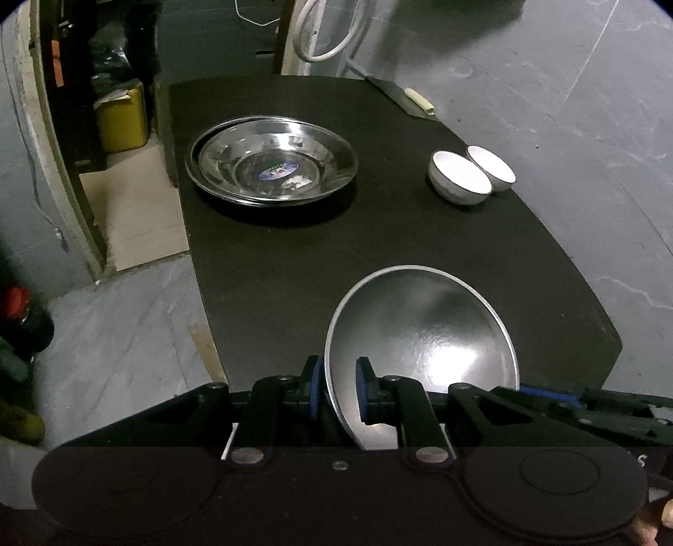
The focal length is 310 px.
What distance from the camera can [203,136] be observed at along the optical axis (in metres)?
0.285

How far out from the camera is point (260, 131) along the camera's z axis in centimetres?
32.4

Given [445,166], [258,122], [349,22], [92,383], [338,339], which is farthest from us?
[92,383]

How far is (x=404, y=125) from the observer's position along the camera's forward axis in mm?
477

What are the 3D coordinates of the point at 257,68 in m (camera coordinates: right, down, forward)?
(-0.321, -0.860, 0.972)

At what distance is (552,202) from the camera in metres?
0.403

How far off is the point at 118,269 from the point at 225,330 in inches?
42.72

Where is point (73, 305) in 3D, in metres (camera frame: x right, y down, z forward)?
(-0.980, 0.056, 0.855)

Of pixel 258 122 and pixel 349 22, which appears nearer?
pixel 258 122

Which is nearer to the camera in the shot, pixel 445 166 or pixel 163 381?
pixel 445 166

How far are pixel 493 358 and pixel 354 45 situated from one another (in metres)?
0.848

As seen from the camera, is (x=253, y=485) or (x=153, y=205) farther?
(x=153, y=205)

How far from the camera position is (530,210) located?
1.428ft

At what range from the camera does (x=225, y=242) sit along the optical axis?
253mm

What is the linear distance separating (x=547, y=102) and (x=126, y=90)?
1640mm

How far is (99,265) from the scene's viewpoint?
2.950 ft

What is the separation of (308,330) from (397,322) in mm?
67

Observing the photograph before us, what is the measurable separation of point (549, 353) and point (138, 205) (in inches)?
58.60

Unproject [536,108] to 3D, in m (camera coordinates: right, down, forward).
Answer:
(0.308, -0.286, 0.364)

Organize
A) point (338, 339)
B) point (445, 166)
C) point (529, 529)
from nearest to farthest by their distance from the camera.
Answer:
point (529, 529)
point (338, 339)
point (445, 166)

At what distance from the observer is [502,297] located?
11.73 inches

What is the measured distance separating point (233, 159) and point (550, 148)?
17.75 inches

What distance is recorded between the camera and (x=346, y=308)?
0.175 metres
